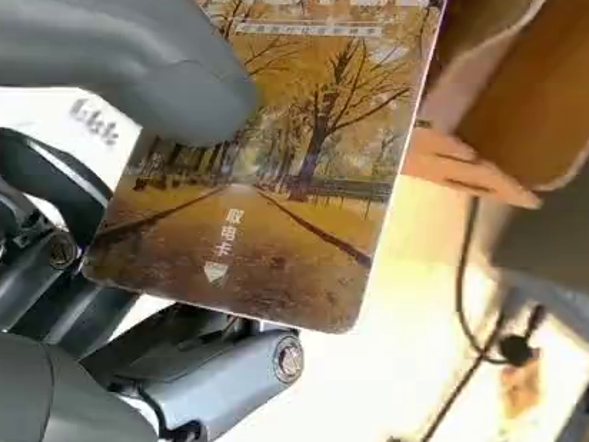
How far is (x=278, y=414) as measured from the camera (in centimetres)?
40.7

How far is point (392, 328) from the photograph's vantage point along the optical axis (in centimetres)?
44.6

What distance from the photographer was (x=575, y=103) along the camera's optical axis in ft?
0.876

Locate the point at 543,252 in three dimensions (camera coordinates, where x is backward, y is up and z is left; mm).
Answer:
(-421, -21, -163)

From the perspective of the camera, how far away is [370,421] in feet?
1.517

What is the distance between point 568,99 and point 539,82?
0.022 metres

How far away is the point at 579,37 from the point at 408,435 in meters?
0.325

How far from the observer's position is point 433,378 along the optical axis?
1.601 feet

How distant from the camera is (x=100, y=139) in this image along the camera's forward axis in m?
0.295

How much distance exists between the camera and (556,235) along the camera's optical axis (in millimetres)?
417

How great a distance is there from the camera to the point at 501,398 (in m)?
0.547

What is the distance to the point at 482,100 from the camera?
31.3cm

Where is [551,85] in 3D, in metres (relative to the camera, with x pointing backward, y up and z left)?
(-0.283, 0.060, -0.113)

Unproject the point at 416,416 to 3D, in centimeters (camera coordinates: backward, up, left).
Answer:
(-49.1, -15.3, -9.4)
